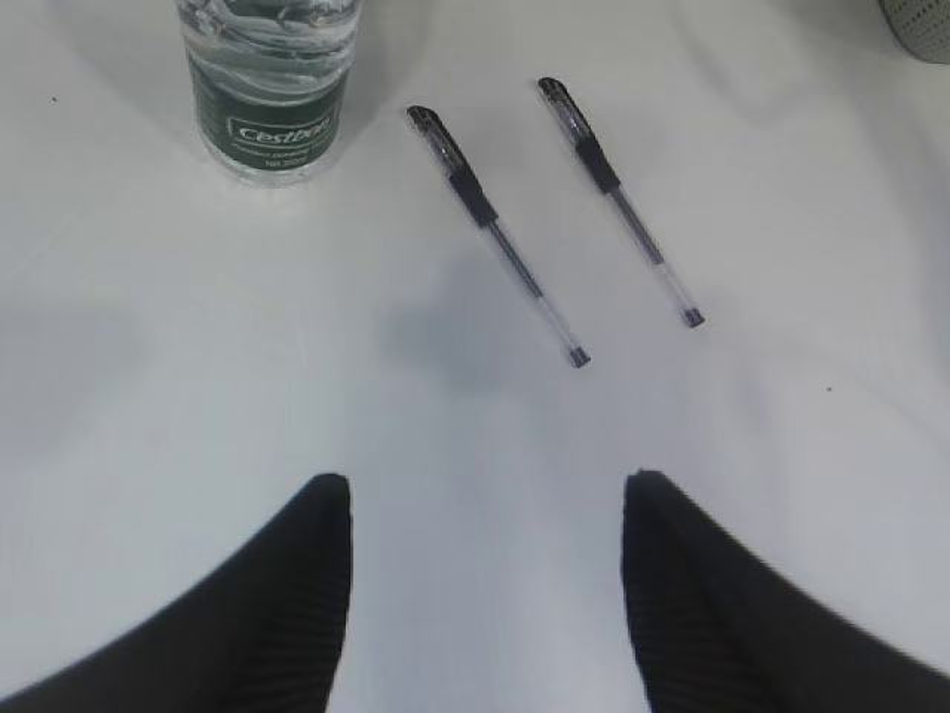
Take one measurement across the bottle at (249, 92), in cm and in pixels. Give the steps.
Physical span ≈ 5.3 cm
Edges: (195, 92), (342, 92)
Apparent span = 342 − 195 = 147 px
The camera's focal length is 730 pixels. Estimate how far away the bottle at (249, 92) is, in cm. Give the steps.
Distance from the camera = focal length × physical span ÷ apparent span = 730 × 5.3 ÷ 147 = 26.3 cm
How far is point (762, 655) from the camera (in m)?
0.070
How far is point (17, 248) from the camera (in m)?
0.300
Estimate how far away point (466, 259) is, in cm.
35.1
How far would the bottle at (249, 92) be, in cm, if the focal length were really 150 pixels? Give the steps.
Distance from the camera = focal length × physical span ÷ apparent span = 150 × 5.3 ÷ 147 = 5.4 cm
